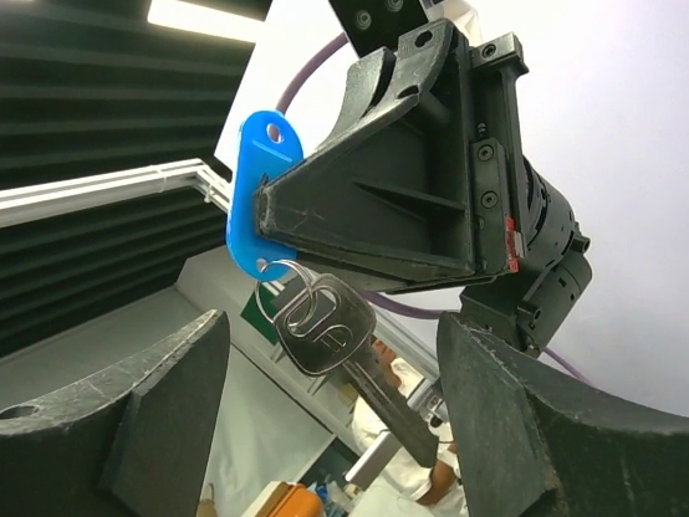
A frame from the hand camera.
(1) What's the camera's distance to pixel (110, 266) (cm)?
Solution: 346.9 cm
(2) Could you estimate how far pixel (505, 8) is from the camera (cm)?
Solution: 58.4 cm
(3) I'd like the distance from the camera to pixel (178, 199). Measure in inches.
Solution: 140.6 in
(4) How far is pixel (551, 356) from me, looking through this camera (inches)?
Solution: 25.2 in
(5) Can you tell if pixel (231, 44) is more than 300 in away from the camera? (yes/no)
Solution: no
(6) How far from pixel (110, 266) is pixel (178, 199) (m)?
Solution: 0.677 m
